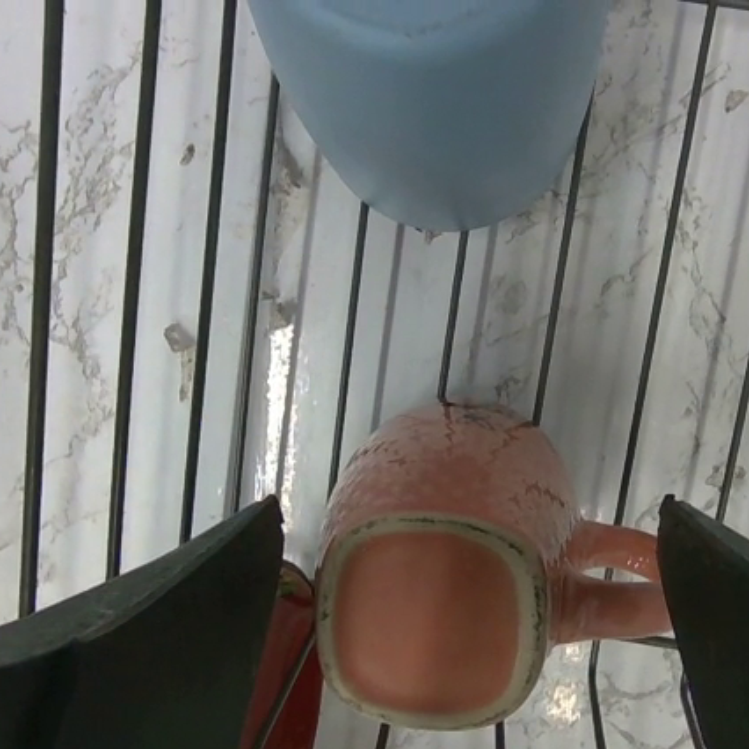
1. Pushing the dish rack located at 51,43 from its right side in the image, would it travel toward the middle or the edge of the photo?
the edge
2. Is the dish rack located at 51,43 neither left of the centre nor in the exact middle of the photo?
no
